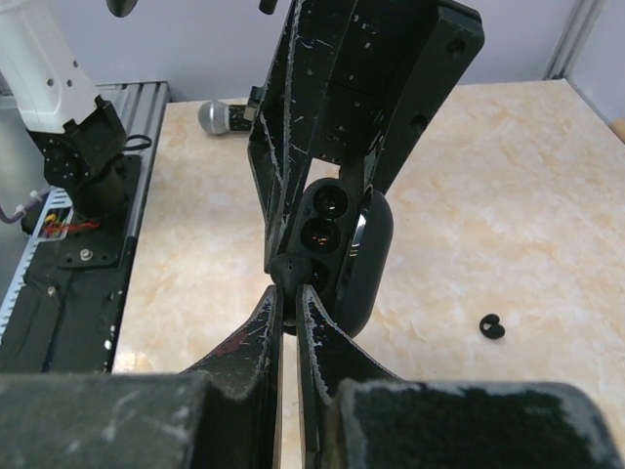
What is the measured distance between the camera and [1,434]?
3.0 cm

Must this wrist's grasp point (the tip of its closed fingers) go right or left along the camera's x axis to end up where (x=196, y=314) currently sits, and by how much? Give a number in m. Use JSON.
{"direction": "left", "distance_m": 0.117}

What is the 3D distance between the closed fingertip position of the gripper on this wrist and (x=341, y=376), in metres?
0.076

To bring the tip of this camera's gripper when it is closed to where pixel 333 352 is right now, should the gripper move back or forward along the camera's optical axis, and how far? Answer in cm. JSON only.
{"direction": "back", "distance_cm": 6.1}

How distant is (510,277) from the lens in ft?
1.581

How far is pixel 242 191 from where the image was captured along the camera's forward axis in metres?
0.571

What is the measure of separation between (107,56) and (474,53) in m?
0.716

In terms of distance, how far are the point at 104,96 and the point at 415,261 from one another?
58.8cm

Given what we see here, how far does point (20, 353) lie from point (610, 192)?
73.5 centimetres

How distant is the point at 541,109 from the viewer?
69.7 cm

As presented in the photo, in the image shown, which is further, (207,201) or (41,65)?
(207,201)

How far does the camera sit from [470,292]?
0.470 meters

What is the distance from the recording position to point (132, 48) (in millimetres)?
704

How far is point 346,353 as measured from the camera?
87 millimetres

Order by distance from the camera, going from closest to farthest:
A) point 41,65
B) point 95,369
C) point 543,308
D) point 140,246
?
point 41,65
point 95,369
point 543,308
point 140,246

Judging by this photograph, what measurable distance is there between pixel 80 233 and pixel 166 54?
1.224 feet

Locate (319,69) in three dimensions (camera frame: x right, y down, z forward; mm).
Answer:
(3, -65, 166)

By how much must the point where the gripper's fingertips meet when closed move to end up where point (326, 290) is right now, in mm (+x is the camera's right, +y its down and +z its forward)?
(13, 1, 18)

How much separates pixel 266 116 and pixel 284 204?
2.18 inches

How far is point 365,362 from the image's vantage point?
0.272ft

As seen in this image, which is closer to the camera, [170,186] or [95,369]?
[95,369]

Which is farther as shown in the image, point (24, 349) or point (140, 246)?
point (140, 246)

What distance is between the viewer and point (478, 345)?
0.429 m

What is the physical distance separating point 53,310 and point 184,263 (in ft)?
0.474

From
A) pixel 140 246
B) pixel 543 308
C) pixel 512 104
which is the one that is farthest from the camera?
pixel 512 104

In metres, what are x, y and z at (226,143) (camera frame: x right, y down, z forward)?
(-0.131, -0.138, 0.638)

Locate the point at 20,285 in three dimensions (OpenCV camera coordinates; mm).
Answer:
(-329, 58, 464)
